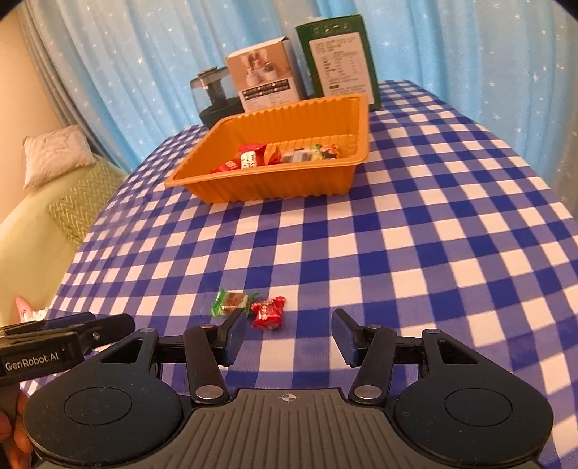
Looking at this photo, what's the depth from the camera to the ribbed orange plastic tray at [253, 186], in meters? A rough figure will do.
Roughly 0.33 meters from the viewpoint.
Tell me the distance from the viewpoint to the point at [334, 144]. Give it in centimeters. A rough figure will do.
Close to 38 centimeters.
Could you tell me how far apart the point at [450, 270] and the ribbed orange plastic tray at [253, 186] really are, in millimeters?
I get 243 millimeters.
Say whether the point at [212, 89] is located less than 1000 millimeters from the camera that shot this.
yes
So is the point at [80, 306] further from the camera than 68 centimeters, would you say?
no
